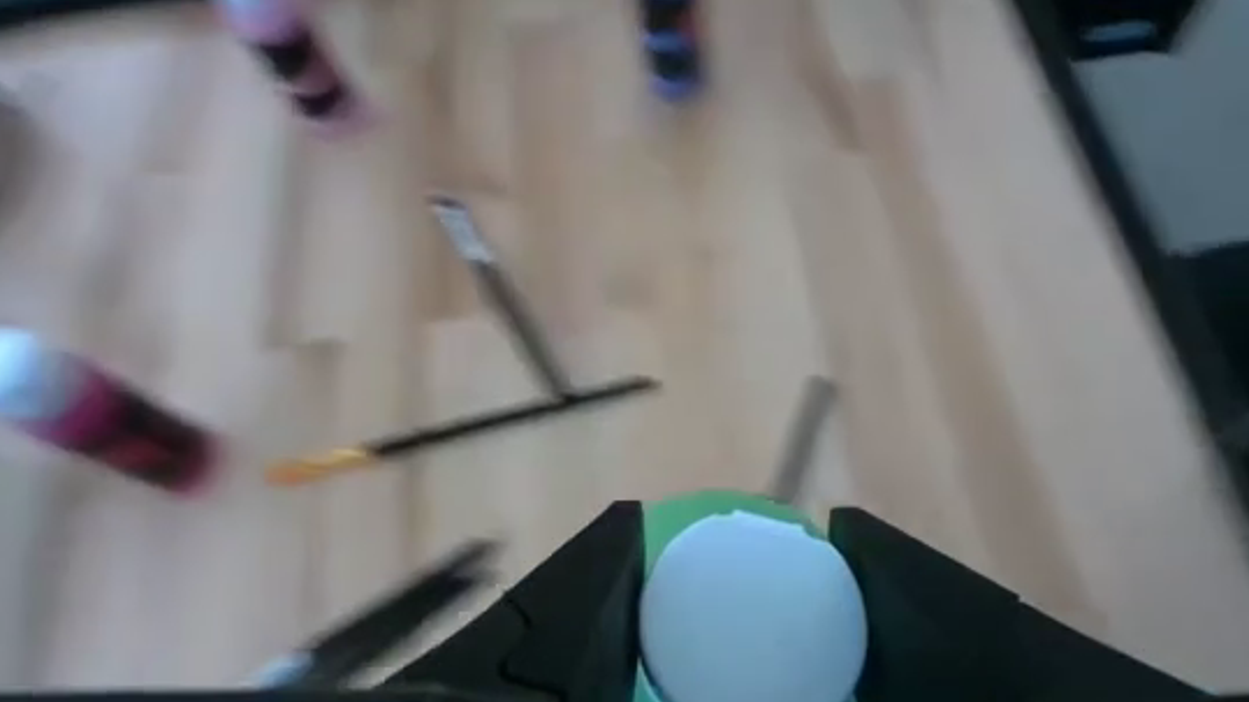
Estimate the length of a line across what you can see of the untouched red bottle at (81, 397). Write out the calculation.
Real span ≈ 3.2 cm
Endpoints: (59, 445), (97, 366)
Span in the image = √((97 - 59)² + (445 - 366)²) = 88 px
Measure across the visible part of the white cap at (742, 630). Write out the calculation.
Real span ≈ 2.6 cm
Endpoints: (640, 630), (865, 630)
Span in the image = 865 - 640 = 225 px
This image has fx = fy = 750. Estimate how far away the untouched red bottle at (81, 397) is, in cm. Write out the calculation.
Depth = focal length · real span / span in the image = 750 · 3.2 / 88 = 27.3 cm
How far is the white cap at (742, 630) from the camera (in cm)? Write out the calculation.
Depth = focal length · real span / span in the image = 750 · 2.6 / 225 = 8.7 cm
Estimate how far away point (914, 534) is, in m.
0.29
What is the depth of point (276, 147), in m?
0.42
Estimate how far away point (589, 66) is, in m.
0.42
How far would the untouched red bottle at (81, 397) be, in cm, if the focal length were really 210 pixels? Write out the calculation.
Depth = focal length · real span / span in the image = 210 · 3.2 / 88 = 7.6 cm
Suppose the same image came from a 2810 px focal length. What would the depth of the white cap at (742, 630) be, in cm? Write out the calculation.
Depth = focal length · real span / span in the image = 2810 · 2.6 / 225 = 32.5 cm
